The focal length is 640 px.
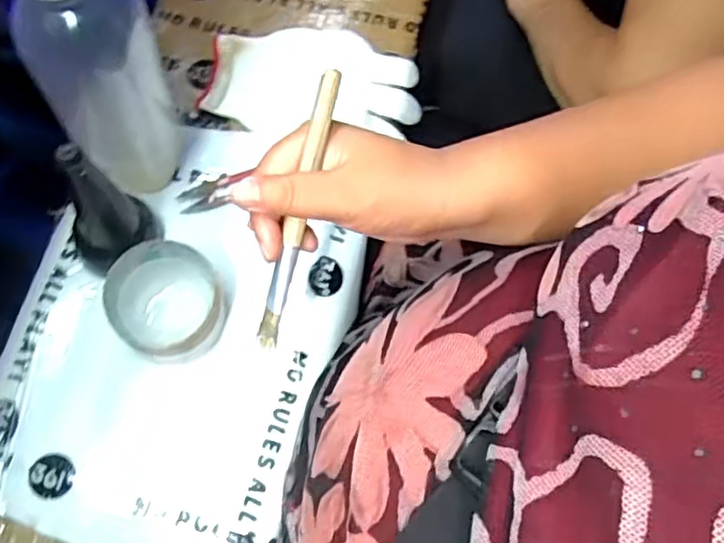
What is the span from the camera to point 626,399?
0.690 ft

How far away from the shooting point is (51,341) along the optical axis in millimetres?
484

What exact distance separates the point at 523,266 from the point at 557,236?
1.23 inches

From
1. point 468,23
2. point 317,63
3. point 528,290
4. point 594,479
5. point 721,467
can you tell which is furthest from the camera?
point 468,23

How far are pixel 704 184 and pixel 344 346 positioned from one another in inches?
11.65

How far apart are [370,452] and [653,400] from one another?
0.524ft

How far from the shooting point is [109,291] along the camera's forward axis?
45.5 centimetres

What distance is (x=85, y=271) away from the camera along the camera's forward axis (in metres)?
0.506

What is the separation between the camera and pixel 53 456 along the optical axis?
0.461 metres

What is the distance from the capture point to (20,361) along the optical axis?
479mm

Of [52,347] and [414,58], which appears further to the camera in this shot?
[414,58]

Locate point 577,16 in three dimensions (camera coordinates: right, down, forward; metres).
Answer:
(0.187, -0.223, 0.578)

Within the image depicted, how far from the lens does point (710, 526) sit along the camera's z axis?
0.175 meters

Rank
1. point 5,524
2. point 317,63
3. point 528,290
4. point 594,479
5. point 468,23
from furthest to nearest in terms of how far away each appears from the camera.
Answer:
point 468,23 → point 317,63 → point 5,524 → point 528,290 → point 594,479

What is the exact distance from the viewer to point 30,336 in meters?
0.485

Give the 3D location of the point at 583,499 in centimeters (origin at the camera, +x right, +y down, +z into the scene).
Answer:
(6.9, 7.1, 20.6)

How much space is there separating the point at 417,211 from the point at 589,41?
31.1 cm

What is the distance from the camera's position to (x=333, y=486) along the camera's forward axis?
1.118ft

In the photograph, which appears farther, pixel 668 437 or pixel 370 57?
pixel 370 57

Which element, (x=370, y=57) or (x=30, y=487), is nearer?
(x=30, y=487)

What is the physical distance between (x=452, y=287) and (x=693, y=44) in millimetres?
306

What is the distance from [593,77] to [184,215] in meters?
0.362

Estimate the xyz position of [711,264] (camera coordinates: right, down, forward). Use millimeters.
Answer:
(110, -2, 212)
